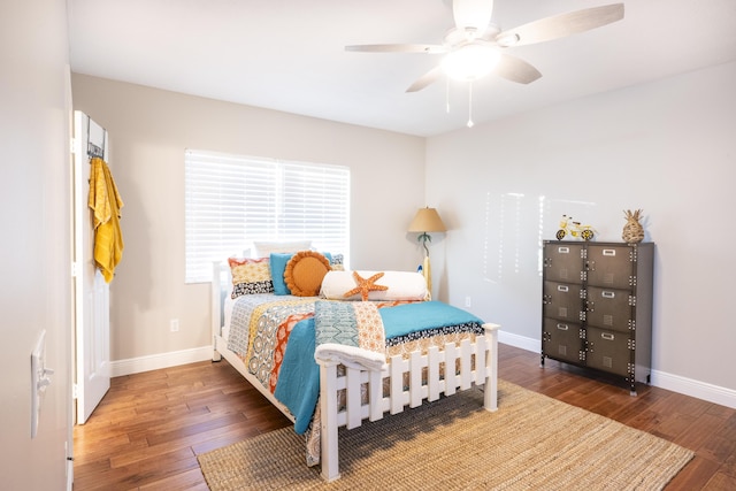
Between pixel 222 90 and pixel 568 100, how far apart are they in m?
3.26

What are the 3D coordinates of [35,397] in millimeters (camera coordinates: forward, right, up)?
(651, -556, -254)

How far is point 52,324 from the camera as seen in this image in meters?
1.11

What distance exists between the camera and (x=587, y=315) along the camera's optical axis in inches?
133

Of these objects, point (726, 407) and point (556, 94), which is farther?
point (556, 94)

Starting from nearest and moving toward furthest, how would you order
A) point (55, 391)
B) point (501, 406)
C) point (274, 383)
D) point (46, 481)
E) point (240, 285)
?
point (46, 481)
point (55, 391)
point (274, 383)
point (501, 406)
point (240, 285)

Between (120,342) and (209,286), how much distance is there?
2.83 ft

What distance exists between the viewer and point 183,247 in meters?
3.68

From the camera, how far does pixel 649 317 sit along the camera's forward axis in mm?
3268

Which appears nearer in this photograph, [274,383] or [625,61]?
[274,383]

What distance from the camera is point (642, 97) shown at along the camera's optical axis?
3311mm

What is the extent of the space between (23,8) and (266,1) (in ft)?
5.80

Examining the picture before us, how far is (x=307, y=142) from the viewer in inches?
172

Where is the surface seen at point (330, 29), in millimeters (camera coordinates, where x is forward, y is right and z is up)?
(2447, -235, 1357)

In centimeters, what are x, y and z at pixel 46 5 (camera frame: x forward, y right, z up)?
(104, -86, 64)

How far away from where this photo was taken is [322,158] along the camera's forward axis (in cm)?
448

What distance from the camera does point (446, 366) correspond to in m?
2.48

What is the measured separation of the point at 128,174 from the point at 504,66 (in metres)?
3.13

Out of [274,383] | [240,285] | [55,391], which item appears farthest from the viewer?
[240,285]

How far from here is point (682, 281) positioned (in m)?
3.13

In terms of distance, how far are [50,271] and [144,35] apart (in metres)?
2.15

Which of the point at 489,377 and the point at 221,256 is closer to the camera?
the point at 489,377

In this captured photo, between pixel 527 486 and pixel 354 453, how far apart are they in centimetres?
92
